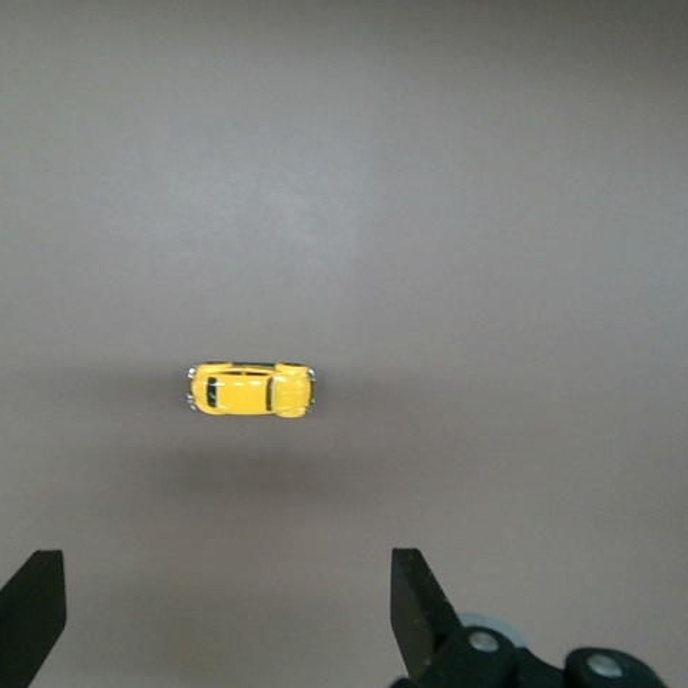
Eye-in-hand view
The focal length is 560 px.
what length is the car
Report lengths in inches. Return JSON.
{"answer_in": 4}
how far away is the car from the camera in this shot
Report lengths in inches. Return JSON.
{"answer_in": 18}
